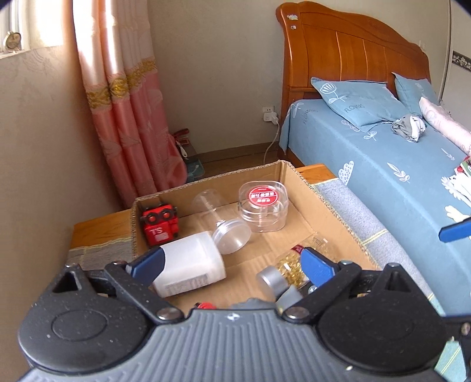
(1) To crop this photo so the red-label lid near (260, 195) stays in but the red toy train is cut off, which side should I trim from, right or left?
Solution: left
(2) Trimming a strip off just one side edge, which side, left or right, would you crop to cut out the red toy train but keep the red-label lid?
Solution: left
